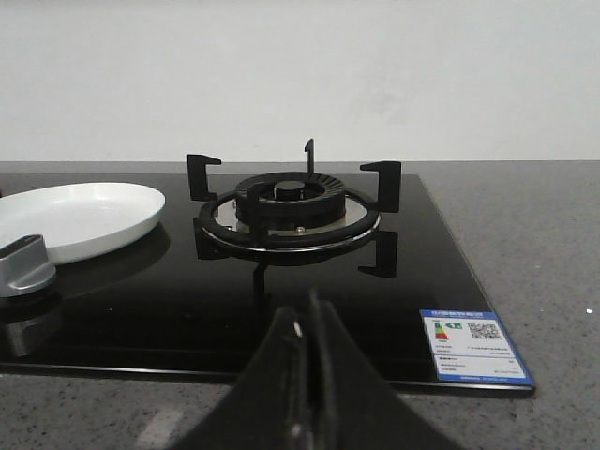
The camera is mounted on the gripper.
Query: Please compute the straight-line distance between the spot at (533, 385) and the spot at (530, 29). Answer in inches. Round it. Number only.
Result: 22
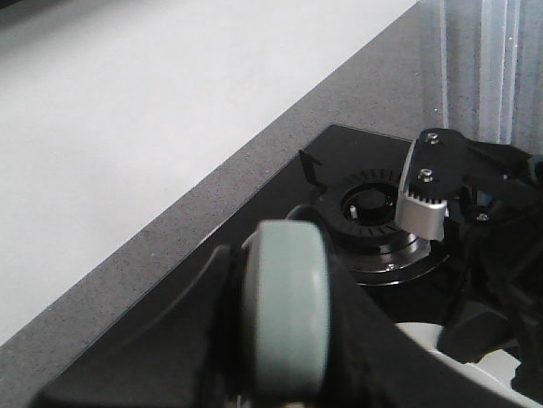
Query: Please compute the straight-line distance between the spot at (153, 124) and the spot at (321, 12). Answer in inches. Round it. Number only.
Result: 14
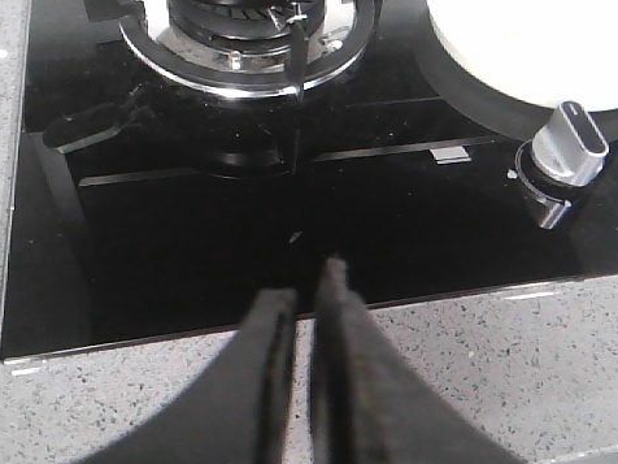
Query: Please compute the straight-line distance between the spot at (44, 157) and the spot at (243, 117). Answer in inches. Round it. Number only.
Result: 5
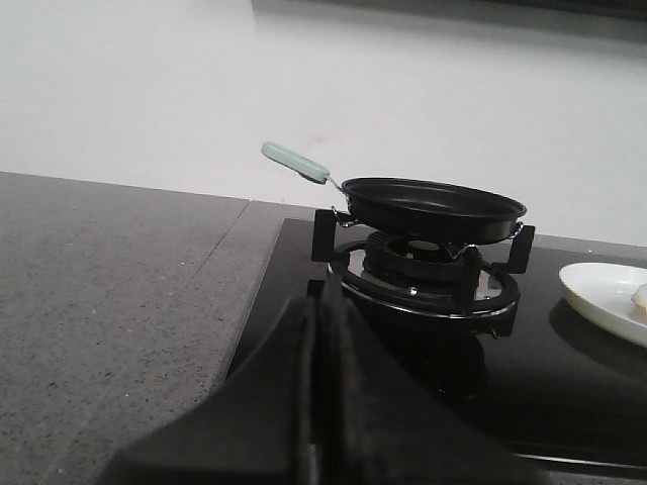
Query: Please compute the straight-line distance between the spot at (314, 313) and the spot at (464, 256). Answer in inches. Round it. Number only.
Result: 12
